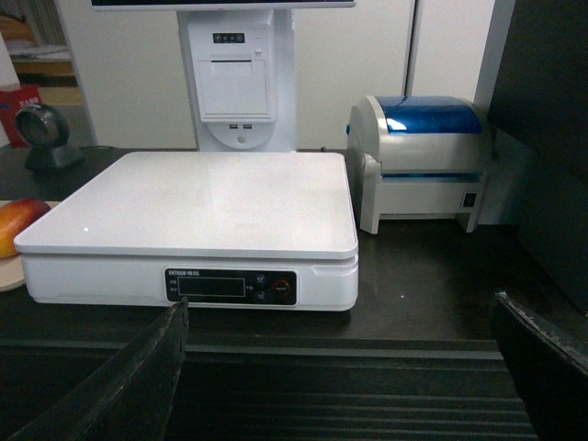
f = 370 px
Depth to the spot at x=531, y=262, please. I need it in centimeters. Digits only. 48.7
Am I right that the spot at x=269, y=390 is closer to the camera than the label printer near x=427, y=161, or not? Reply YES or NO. YES
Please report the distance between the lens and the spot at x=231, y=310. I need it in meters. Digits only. 0.407
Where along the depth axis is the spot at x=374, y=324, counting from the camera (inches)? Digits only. 15.5
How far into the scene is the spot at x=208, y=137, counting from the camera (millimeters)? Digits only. 665
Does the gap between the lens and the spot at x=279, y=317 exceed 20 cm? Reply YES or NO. YES
